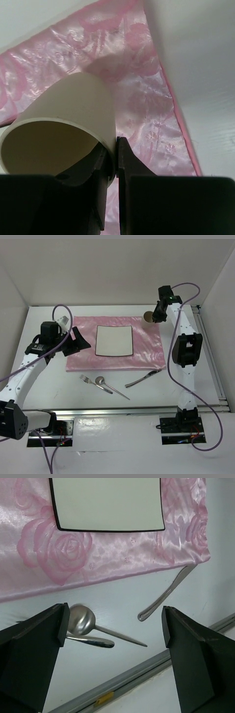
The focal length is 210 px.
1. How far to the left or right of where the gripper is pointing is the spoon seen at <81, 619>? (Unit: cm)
6.2 cm left
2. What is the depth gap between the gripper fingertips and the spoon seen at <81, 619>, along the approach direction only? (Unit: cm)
9.4 cm
